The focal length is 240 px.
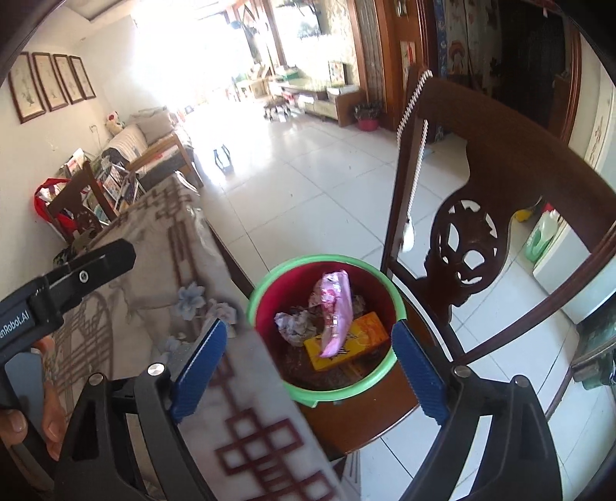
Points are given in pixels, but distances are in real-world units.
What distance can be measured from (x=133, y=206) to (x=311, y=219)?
41.47 inches

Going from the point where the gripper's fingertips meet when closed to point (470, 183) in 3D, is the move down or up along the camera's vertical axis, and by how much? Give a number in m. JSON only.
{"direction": "up", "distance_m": 0.157}

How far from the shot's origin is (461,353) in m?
0.422

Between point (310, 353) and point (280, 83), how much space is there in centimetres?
366.2

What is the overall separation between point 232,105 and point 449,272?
5049 mm

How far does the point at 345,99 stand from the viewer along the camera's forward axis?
6.627 ft

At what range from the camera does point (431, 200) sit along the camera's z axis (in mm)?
1378

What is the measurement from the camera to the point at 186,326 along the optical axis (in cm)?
29.8

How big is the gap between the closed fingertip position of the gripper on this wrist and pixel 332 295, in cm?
25.8

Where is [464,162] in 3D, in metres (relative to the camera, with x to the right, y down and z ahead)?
(1.321, -0.821, 1.563)

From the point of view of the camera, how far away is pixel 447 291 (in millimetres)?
427

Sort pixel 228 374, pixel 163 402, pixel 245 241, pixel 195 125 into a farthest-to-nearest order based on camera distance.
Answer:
pixel 195 125
pixel 245 241
pixel 228 374
pixel 163 402

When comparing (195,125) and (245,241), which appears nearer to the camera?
(245,241)

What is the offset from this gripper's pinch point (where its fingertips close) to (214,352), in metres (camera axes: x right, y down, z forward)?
(-0.043, 0.005, -0.034)

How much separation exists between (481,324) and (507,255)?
840 millimetres

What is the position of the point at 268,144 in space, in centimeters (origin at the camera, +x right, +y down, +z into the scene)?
(-42.6, -123.2, 229.5)

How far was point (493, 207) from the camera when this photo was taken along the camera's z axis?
26.9 centimetres

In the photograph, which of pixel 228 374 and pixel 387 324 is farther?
pixel 387 324

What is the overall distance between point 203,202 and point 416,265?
170.5 cm

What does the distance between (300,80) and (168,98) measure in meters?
2.112

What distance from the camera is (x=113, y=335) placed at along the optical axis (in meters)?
0.310

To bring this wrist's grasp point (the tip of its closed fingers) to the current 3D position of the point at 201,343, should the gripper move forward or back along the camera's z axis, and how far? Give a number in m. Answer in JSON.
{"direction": "back", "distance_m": 0.041}

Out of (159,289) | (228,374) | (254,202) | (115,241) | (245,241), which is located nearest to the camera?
(115,241)

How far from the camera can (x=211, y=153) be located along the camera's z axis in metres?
2.479

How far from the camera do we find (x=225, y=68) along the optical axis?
139.56 inches

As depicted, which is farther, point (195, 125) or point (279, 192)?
point (195, 125)

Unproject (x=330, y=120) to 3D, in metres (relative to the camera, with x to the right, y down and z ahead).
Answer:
(0.251, -1.610, 2.395)
